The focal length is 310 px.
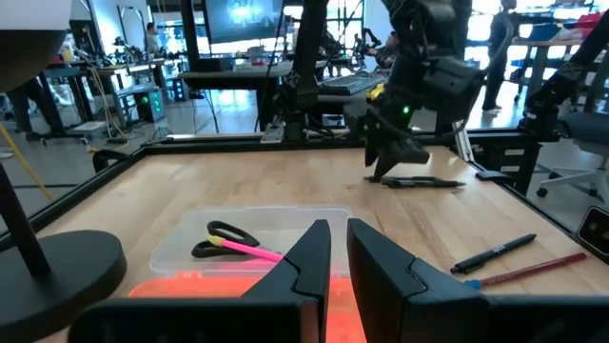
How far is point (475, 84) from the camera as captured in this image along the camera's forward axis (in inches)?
15.84

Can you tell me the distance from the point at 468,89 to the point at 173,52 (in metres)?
4.860

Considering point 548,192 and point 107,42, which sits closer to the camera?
point 548,192

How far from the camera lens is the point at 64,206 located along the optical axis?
504 mm

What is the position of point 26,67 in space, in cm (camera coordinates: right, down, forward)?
(-22.7, -8.7, 24.6)

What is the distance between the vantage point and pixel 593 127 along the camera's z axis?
74.70 inches

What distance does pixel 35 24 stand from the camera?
0.754 feet

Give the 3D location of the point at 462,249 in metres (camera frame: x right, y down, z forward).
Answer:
(0.193, 0.092, 0.378)

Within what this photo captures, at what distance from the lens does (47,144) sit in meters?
3.827

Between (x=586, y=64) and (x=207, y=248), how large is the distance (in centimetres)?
84.5

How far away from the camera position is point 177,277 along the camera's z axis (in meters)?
0.300

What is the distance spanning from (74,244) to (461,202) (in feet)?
1.775

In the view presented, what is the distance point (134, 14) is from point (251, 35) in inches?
152.72

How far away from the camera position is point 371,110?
471mm

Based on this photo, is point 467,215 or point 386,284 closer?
point 386,284

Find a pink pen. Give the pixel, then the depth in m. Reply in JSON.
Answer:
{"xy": [249, 250], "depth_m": 0.355}

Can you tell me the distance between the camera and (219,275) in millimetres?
300

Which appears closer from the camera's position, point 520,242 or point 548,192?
point 520,242
